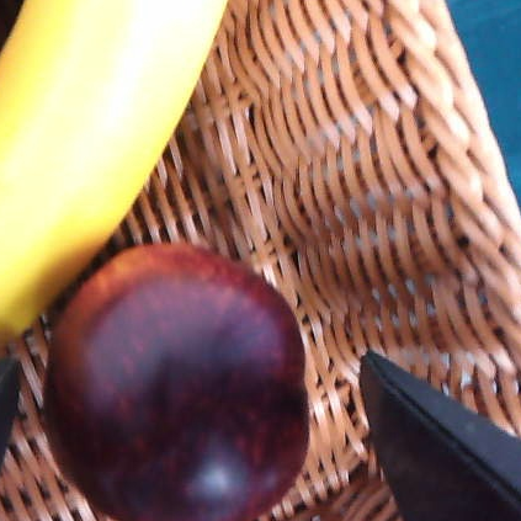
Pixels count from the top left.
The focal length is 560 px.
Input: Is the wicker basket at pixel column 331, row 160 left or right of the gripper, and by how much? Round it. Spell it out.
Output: Three centimetres to the right.
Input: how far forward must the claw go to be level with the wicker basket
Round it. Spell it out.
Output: Four centimetres.
